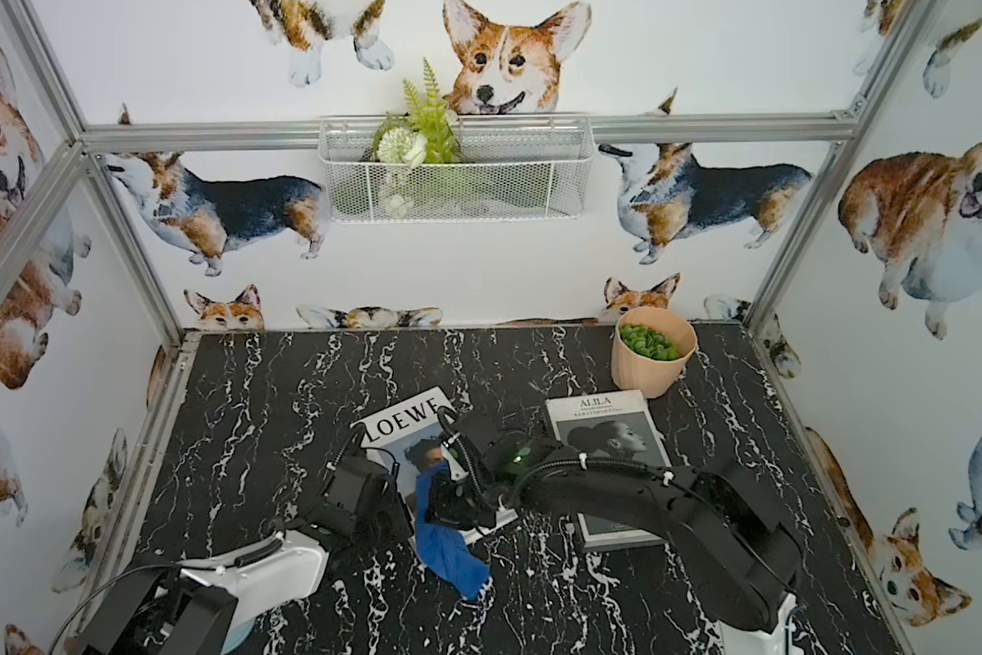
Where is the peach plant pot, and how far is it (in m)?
(652, 347), 1.057 m
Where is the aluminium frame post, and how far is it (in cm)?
(851, 123), 93.6 cm
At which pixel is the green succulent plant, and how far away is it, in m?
(649, 341), 1.062 m
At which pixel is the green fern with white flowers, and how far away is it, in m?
(425, 135), 0.832 m
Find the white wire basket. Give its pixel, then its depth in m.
(509, 165), 0.855 m
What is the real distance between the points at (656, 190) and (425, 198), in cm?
43.2
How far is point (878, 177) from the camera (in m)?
0.94
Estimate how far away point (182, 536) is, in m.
0.96
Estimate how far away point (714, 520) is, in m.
0.51
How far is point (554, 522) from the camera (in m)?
0.97
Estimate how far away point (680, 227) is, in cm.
112.0
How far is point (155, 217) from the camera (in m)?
1.07
